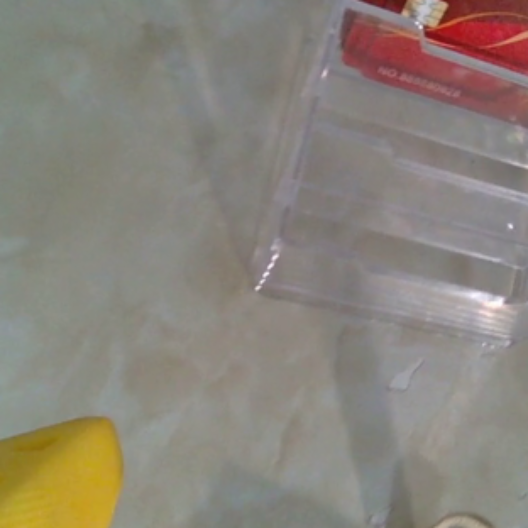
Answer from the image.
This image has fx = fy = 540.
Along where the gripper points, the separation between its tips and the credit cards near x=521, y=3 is 8.8 cm.
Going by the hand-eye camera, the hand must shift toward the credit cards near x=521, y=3 up.
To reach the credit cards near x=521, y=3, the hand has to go right.
